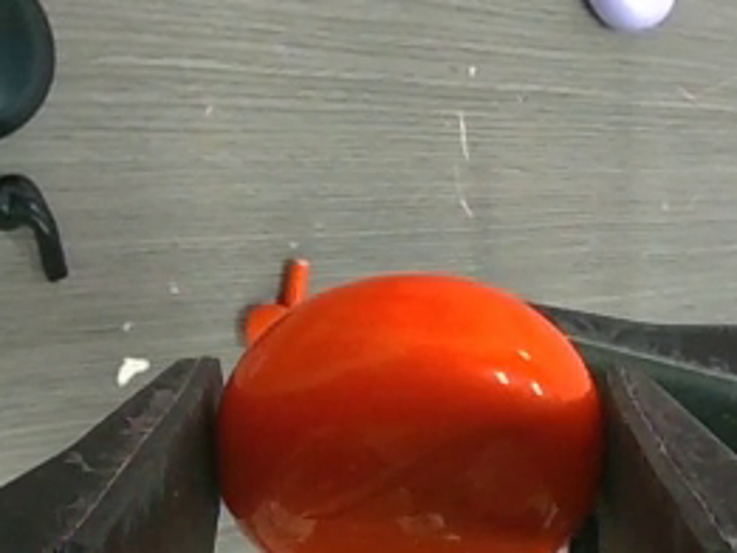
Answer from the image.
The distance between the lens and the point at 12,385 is three hundred two millimetres.
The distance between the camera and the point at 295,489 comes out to one hundred twenty-nine millimetres.
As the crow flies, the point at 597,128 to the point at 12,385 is two hundred fifty-seven millimetres.
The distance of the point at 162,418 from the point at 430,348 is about thirty-one millimetres.
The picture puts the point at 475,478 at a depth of one hundred twenty-eight millimetres.
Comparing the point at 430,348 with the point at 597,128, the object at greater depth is the point at 597,128.
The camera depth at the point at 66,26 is three hundred eleven millimetres.
